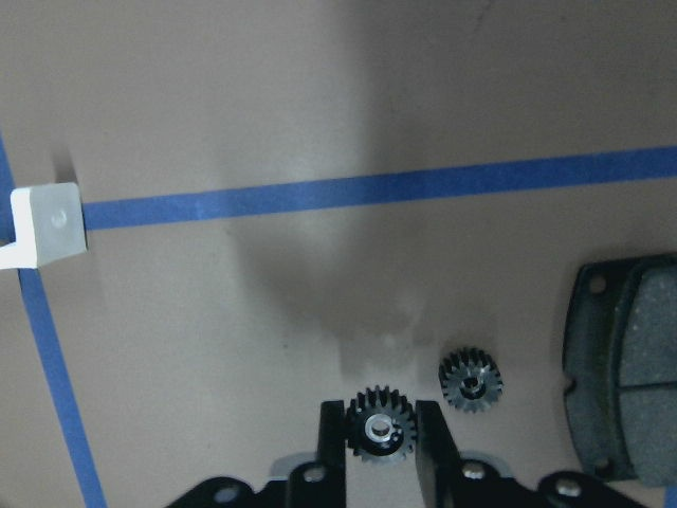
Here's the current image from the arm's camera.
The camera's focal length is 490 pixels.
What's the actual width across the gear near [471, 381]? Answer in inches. Something like 0.8 inches.
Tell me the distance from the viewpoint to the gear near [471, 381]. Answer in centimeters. The gear near [471, 381] sits about 17.9 centimeters away.
